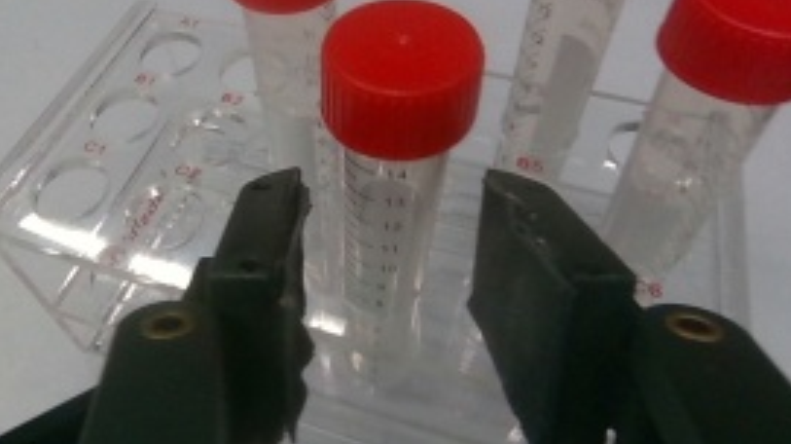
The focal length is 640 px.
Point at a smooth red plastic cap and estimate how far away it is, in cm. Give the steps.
Pixel: (401, 51)
Edge pixels: (402, 1), (402, 159)
Size in the image = 159 - 1 = 158 px
Actual size ≈ 1.8 cm
Distance = focal length · actual size / size in the image = 640 · 1.8 / 158 = 7.3 cm
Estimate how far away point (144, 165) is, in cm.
14.6
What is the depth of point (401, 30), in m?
0.069
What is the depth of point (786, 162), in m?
0.221
